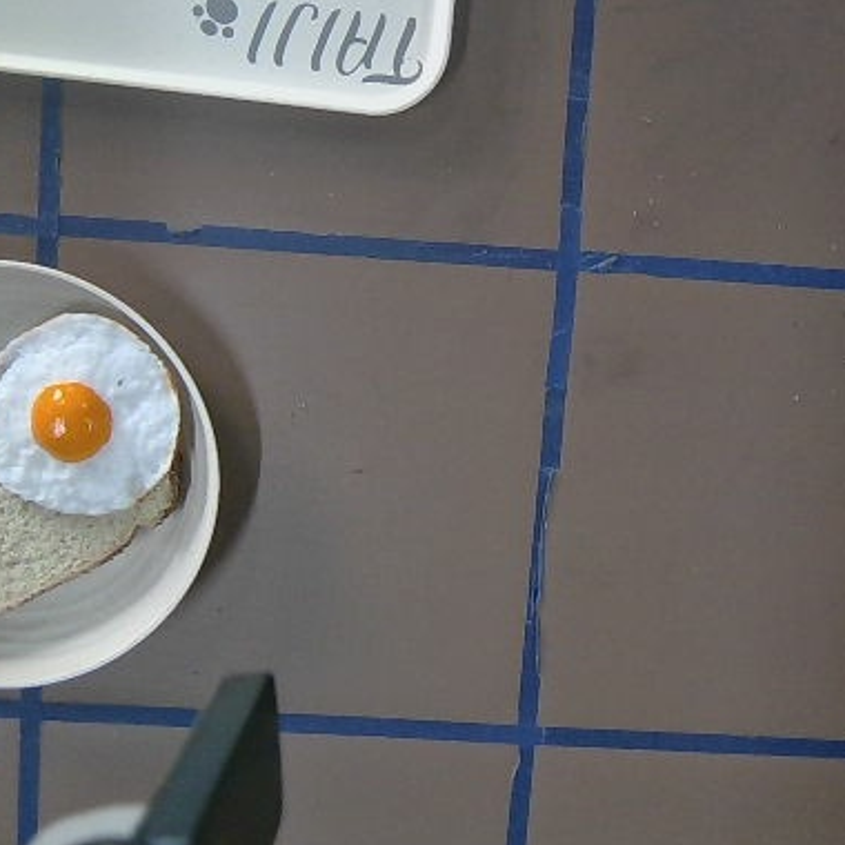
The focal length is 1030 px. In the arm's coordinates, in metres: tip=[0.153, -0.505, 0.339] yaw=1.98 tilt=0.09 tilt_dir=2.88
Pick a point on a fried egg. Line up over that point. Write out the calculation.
Fried egg: at (76, 405)
Spot straight below the gripper: (504, 417)
Gap right in the picture: about -0.188 m
Gap up in the picture: about 0.015 m
Picture right, in the arm's axes = (cos(yaw), sin(yaw)) = (cos(1.98), sin(1.98)) = (-0.398, 0.917)
Picture up, in the arm's axes = (-sin(yaw), cos(yaw)) = (-0.917, -0.398)
Move = gap right * picture right + gap up * picture up = -0.188 * (-0.398, 0.917) + 0.015 * (-0.917, -0.398) = (0.061, -0.178) m
Target = tip + move = (0.153, -0.505) + (0.061, -0.178) = (0.214, -0.683) m
Distance to move = sqrt(0.061^2 + (-0.178)^2) = 0.188 m
Already lined up (within 0.02 m)? 0.188 >= 0.02, so no
